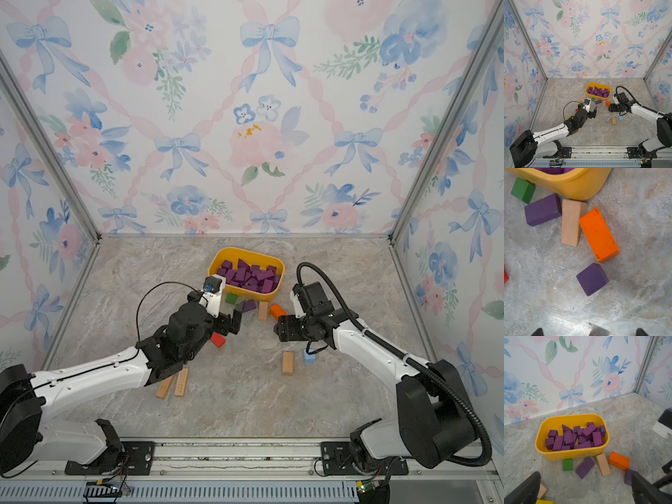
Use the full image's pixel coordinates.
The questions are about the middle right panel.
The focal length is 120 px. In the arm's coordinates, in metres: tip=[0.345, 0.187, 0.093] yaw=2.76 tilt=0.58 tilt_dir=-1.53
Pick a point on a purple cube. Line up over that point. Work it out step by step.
Purple cube: pixel (591, 278)
Going straight down, the gripper lands at: (607, 308)
Error right in the image ≈ -0.017 m
Error up in the image ≈ 0.042 m
Image right, in the arm's axes = (cos(yaw), sin(yaw)) = (cos(2.76), sin(2.76)) = (-0.928, 0.372)
Image up, in the arm's axes = (-sin(yaw), cos(yaw)) = (-0.372, -0.928)
Move = error right × image right + error up × image up = -0.017 × (-0.928, 0.372) + 0.042 × (-0.372, -0.928) = (0.000, -0.045) m
New position = tip + move = (0.345, 0.187) + (0.000, -0.045) = (0.345, 0.142) m
Length of the move = √(0.000² + (-0.045)²) = 0.045 m
Lined up already (within 0.02 m)? 0.045 ≥ 0.02, so no
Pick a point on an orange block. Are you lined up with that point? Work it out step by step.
Orange block: pixel (598, 234)
Going straight down, the gripper lands at: (607, 308)
Error right in the image ≈ -0.006 m
Error up in the image ≈ 0.093 m
Image right, in the arm's axes = (cos(yaw), sin(yaw)) = (cos(2.76), sin(2.76)) = (-0.928, 0.372)
Image up, in the arm's axes = (-sin(yaw), cos(yaw)) = (-0.372, -0.928)
Move = error right × image right + error up × image up = -0.006 × (-0.928, 0.372) + 0.093 × (-0.372, -0.928) = (-0.029, -0.089) m
New position = tip + move = (0.345, 0.187) + (-0.029, -0.089) = (0.316, 0.098) m
Length of the move = √((-0.029)² + (-0.089)²) = 0.094 m
Lined up (within 0.02 m)? 0.094 ≥ 0.02, so no
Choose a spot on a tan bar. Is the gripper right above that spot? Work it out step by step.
Tan bar: pixel (571, 222)
Going straight down, the gripper lands at: (607, 308)
Error right in the image ≈ -0.050 m
Error up in the image ≈ 0.119 m
Image right, in the arm's axes = (cos(yaw), sin(yaw)) = (cos(2.76), sin(2.76)) = (-0.928, 0.372)
Image up, in the arm's axes = (-sin(yaw), cos(yaw)) = (-0.372, -0.928)
Move = error right × image right + error up × image up = -0.050 × (-0.928, 0.372) + 0.119 × (-0.372, -0.928) = (0.002, -0.129) m
New position = tip + move = (0.345, 0.187) + (0.002, -0.129) = (0.347, 0.058) m
Length of the move = √(0.002² + (-0.129)²) = 0.129 m
Lined up (within 0.02 m)? 0.129 ≥ 0.02, so no
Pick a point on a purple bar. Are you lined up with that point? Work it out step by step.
Purple bar: pixel (542, 210)
Going straight down, the gripper lands at: (607, 308)
Error right in the image ≈ -0.096 m
Error up in the image ≈ 0.140 m
Image right, in the arm's axes = (cos(yaw), sin(yaw)) = (cos(2.76), sin(2.76)) = (-0.928, 0.372)
Image up, in the arm's axes = (-sin(yaw), cos(yaw)) = (-0.372, -0.928)
Move = error right × image right + error up × image up = -0.096 × (-0.928, 0.372) + 0.140 × (-0.372, -0.928) = (0.037, -0.166) m
New position = tip + move = (0.345, 0.187) + (0.037, -0.166) = (0.382, 0.021) m
Length of the move = √(0.037² + (-0.166)²) = 0.170 m
Lined up (within 0.02 m)? 0.170 ≥ 0.02, so no
